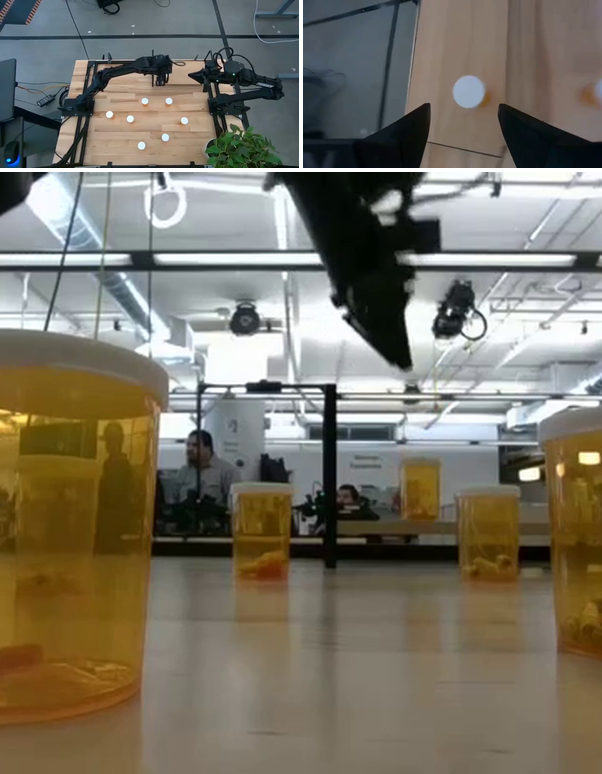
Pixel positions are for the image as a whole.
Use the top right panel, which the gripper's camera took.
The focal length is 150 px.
jaw tips to the medicine bottle at [468, 91] forward along the approach axis - 0.095 m
the medicine bottle at [468, 91] L/R of the fingertips - right
